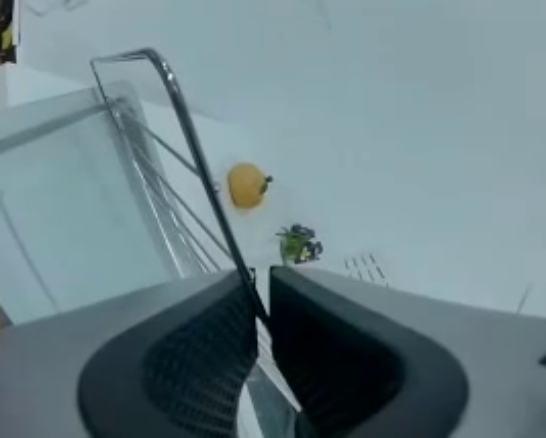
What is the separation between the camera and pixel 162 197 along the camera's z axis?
0.315 m

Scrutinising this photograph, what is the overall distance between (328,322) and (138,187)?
260mm

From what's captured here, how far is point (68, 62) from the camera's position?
71.3cm

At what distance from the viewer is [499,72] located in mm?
617

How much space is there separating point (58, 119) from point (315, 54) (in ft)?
2.029

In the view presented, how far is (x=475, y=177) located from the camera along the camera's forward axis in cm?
68.7

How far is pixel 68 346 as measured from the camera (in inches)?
2.57

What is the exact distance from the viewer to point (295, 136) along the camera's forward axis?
70.4 centimetres

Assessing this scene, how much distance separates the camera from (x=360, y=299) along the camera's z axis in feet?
0.300

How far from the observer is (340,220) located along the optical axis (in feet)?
2.432

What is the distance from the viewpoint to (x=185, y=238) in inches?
13.52

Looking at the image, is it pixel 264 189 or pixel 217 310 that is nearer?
pixel 217 310

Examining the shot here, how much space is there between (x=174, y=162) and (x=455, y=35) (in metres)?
0.720

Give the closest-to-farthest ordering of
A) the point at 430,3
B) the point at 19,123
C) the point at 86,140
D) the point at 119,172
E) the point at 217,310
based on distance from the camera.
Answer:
the point at 217,310
the point at 19,123
the point at 86,140
the point at 119,172
the point at 430,3

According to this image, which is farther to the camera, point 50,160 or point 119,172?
point 119,172

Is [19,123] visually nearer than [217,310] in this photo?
No

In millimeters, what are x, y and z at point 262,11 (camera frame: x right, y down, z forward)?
(-22, -502, 636)

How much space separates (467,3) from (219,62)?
0.665 metres

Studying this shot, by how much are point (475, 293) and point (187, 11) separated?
1.056 metres

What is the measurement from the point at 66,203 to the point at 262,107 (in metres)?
0.567

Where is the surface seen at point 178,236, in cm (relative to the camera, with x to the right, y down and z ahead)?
(-10.2, 2.2, 33.8)

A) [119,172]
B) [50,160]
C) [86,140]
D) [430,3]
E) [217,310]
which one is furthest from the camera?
[430,3]

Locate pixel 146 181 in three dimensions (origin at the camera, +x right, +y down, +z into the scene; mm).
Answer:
(-130, -34, 304)
